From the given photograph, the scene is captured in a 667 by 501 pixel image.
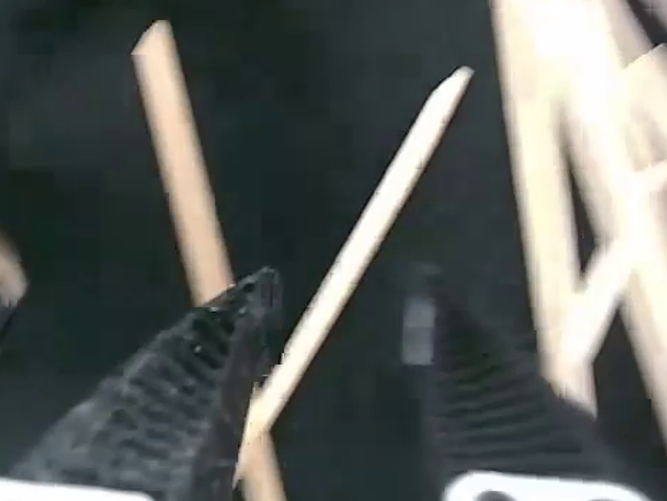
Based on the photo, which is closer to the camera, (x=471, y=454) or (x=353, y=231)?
(x=471, y=454)

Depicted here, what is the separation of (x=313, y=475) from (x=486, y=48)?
0.13 m

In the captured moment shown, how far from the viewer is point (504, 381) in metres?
0.10

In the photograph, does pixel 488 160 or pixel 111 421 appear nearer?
pixel 111 421

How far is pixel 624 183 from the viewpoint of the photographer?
191 millimetres

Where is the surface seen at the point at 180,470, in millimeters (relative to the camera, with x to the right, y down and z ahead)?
(-19, 27, 84)

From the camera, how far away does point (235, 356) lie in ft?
0.36

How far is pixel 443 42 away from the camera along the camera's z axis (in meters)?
0.19

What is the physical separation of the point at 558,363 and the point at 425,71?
0.09 m

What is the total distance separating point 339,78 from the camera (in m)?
0.19

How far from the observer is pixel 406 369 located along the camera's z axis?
19.0 cm

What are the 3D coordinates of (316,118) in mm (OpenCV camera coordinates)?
(-5, -39, 188)

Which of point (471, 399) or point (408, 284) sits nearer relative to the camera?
point (471, 399)

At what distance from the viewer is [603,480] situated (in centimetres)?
8.3

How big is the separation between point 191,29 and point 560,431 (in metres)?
0.15

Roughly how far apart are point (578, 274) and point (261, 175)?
96 mm

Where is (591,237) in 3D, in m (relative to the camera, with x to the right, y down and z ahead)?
(0.075, -0.004, 0.191)

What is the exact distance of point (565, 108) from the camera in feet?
0.62

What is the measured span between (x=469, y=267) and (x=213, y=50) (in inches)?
3.86

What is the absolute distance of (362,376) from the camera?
19.0 cm

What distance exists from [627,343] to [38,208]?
174mm
